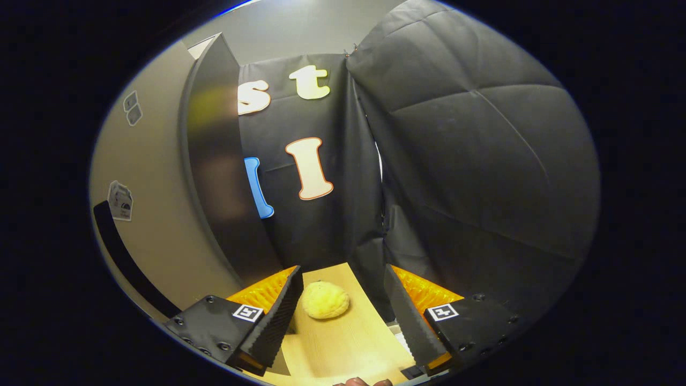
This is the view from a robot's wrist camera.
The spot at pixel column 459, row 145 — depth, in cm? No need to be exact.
~33 cm
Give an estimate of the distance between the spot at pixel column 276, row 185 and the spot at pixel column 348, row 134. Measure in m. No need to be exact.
~0.42 m
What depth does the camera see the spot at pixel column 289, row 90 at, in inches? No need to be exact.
~25 in
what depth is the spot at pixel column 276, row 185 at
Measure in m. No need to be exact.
~0.68 m
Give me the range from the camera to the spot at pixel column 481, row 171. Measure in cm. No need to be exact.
~29 cm
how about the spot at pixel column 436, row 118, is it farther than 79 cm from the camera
No
